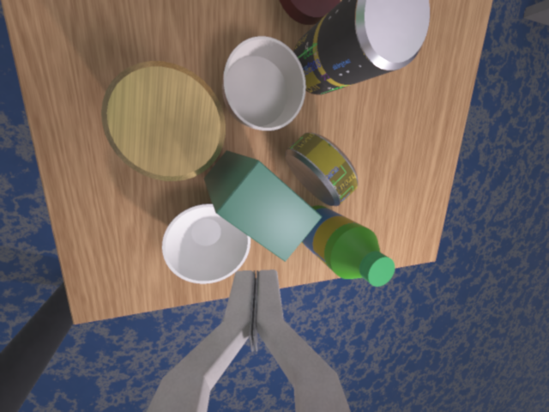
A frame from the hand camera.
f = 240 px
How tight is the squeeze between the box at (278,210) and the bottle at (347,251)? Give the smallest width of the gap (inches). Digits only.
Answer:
2.7
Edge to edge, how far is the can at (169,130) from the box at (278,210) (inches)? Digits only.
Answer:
0.6
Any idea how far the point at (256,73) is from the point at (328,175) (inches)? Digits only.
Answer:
5.4
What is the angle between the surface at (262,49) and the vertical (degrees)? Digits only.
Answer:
5
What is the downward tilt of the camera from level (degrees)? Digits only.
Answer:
66
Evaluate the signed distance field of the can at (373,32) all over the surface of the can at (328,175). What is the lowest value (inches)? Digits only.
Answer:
1.9
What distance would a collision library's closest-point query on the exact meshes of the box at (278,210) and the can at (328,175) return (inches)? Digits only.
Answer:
1.3
